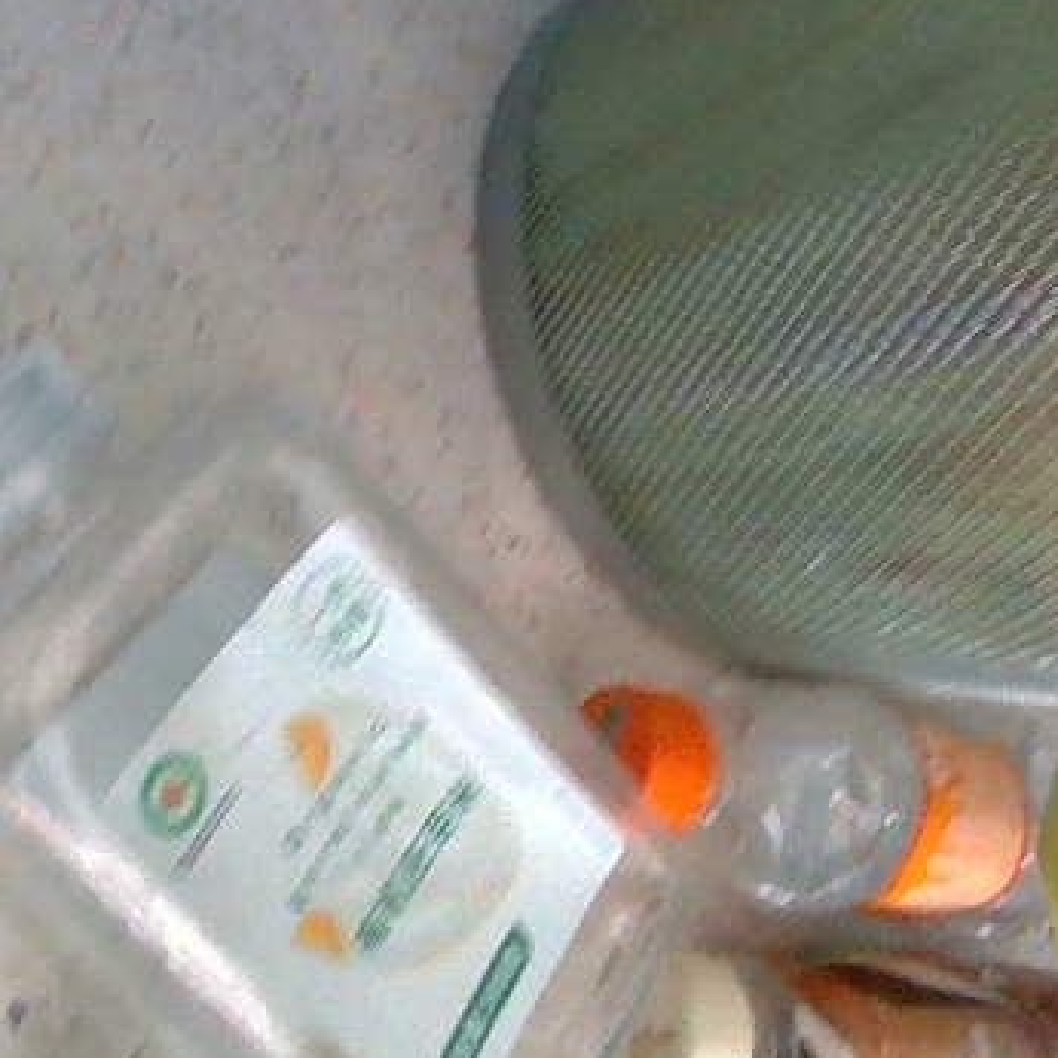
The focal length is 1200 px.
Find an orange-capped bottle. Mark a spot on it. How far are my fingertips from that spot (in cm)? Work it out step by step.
Where the fingertips would meet: pixel (453, 799), depth ≈ 9.3 cm
Orange-capped bottle: pixel (836, 799), depth ≈ 26.4 cm
Forward = object depth - fingertip depth = 26.4 - 9.3 = 17.1 cm
Right of the fingertips ≈ 8.8 cm
Down from the fingertips ≈ 6.3 cm
Distance = √(forward² + right² + down²) = √(17.1² + 8.8² + 6.3²) = 20.2 cm
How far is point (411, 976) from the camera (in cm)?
19.3
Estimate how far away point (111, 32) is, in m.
0.247
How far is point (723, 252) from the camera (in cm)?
23.0
